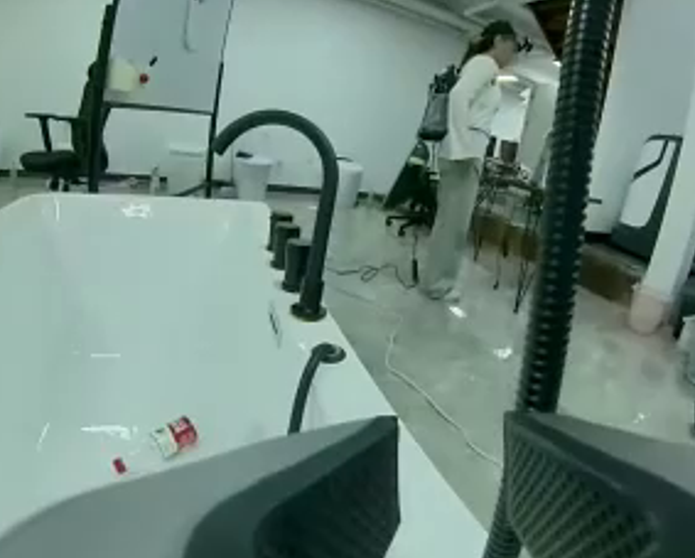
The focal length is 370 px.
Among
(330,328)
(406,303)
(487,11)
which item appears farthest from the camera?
(487,11)

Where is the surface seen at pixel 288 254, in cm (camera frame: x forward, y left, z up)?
(64.2, 10.0, 4.1)

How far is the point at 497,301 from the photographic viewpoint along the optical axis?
7.224ft

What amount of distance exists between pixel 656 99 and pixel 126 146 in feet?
16.901

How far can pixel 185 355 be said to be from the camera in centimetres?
98.3

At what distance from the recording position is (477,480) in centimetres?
97.6

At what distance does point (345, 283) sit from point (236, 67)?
121.43 inches

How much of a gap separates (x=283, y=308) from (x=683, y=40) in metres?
3.491

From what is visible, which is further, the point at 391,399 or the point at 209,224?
the point at 391,399

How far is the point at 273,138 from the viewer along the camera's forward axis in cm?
426.5

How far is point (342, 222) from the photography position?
3604 mm

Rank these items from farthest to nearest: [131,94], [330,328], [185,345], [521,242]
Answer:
[521,242] → [131,94] → [185,345] → [330,328]

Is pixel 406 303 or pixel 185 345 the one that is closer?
pixel 185 345

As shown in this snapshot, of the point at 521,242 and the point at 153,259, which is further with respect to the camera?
the point at 521,242

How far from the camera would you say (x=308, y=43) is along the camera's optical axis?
3897mm

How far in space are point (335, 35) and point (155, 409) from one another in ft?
14.347

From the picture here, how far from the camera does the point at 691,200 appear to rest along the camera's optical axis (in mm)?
1669

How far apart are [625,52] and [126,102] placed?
3.434 m

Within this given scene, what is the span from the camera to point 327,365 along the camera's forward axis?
18.75 inches

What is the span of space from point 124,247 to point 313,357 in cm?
78.5

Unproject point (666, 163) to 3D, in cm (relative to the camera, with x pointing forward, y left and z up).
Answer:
(211.1, -245.2, 88.3)

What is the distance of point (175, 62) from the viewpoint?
5.040ft

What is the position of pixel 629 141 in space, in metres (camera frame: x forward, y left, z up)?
(2.372, -2.315, 1.144)
